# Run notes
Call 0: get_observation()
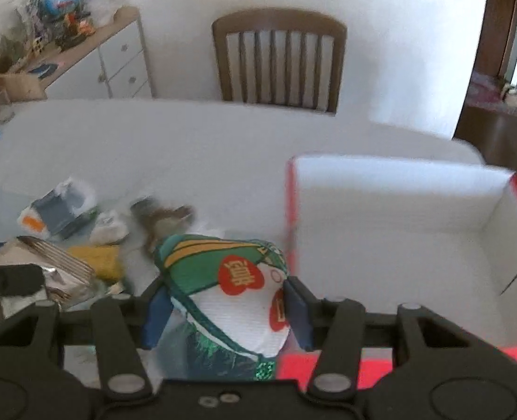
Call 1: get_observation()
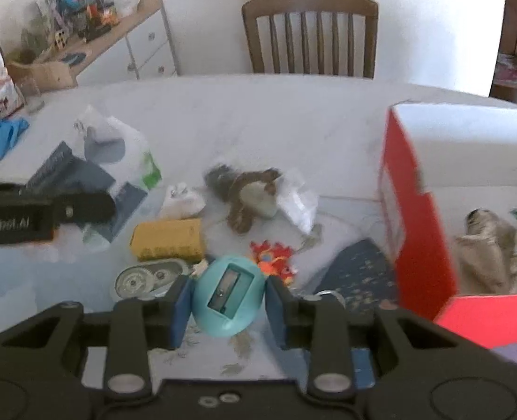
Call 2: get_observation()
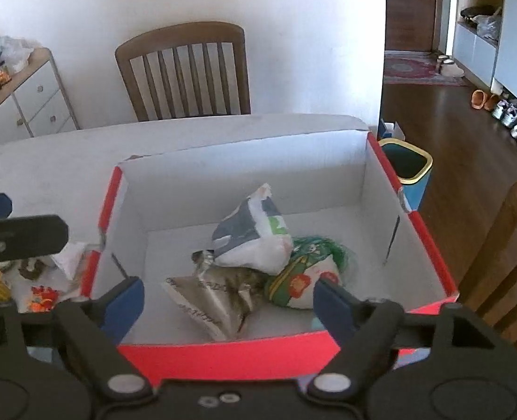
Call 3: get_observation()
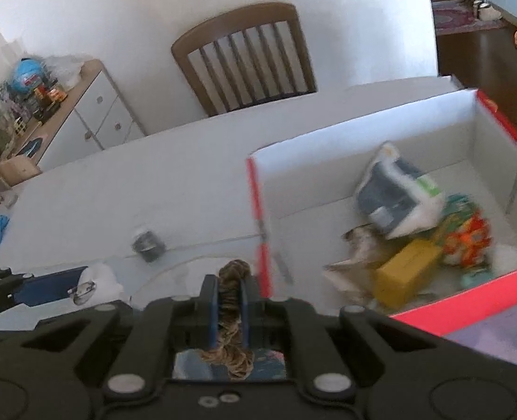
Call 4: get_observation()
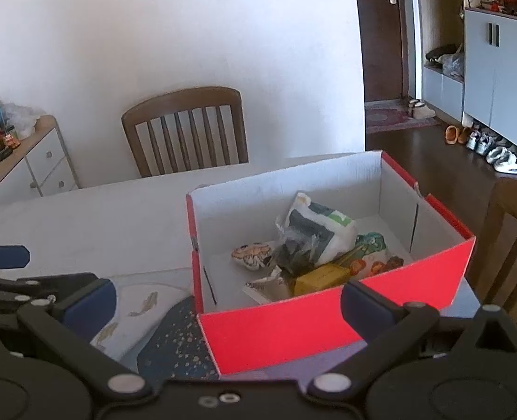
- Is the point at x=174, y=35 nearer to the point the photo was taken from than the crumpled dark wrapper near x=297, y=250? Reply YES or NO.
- NO
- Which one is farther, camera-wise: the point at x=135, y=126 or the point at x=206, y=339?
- The point at x=135, y=126 is further away.
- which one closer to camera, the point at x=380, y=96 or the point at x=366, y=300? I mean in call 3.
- The point at x=366, y=300, I think.
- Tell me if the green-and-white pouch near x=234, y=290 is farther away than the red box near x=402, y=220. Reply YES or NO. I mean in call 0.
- NO
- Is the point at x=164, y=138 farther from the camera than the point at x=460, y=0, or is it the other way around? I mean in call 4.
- The point at x=460, y=0, it's more distant.
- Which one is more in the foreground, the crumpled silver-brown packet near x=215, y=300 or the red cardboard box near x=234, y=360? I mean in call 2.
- The red cardboard box is closer.
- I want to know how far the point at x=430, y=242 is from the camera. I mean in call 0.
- Maybe 16.1 in.
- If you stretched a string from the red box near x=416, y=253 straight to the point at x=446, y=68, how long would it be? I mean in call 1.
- roughly 47.6 in
